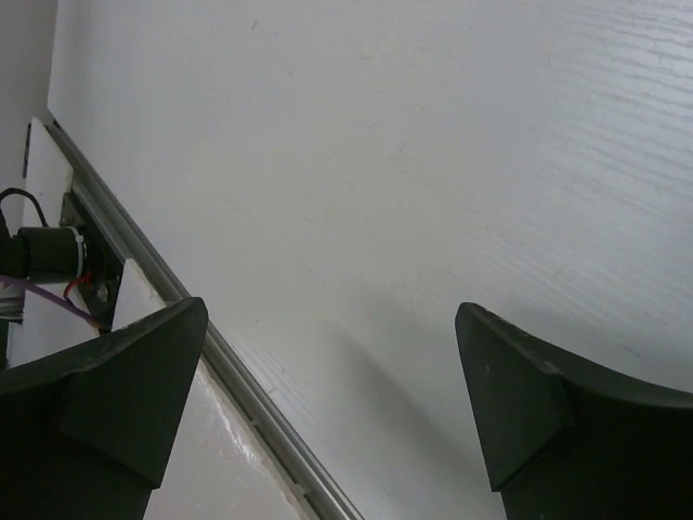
From where the camera stands, is pixel x=350, y=138 or pixel x=472, y=488 closer?
Pixel x=472, y=488.
Distance of pixel x=69, y=397 from the lens? Round it.
8 cm.
So which is further, pixel x=324, y=31 or pixel x=183, y=349?
Pixel x=324, y=31.
Which is closer to the camera if you compare pixel x=113, y=382 and pixel x=389, y=148?
Pixel x=113, y=382.
